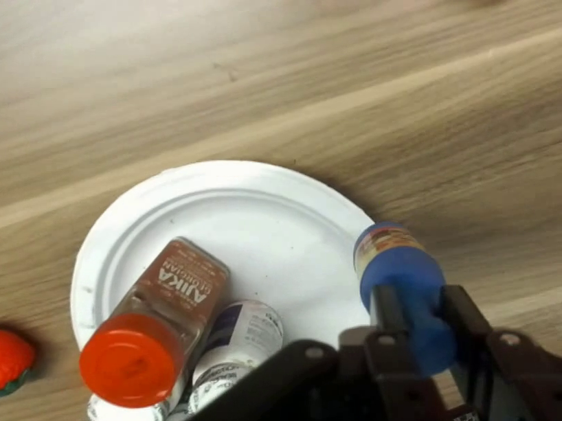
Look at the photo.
**If every pixel's x is replaced by the image width minus x, which side of the red-capped spice jar does the blue bottle at (395,263) land on, left or right?
[A] right
[B] left**
[B]

**If someone pokes the left side of the red-capped spice jar from the camera's perspective, does it slide closer or farther with respect to the blue bottle at (395,263)?
[A] closer
[B] farther**
[A]

**Suppose the image is mirrored top-to-bottom; is the red-capped spice jar then positioned higher in it than the blue bottle at (395,263)?
[A] no
[B] yes**
[B]

